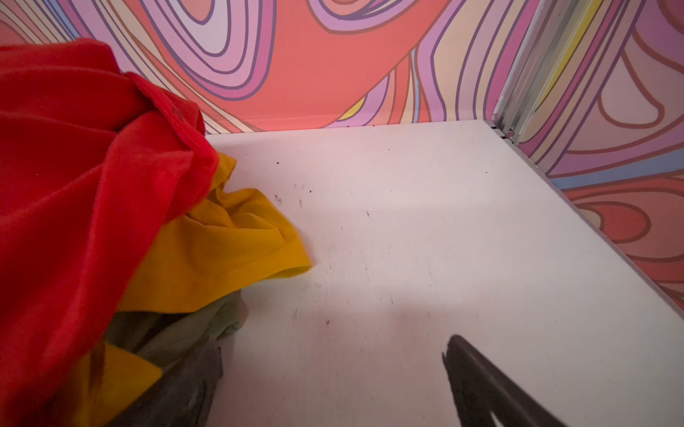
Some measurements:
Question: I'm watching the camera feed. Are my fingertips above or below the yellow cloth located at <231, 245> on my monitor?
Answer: Below

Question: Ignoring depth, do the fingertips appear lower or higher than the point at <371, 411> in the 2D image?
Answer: Higher

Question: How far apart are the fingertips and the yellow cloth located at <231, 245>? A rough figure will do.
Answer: Roughly 11 centimeters

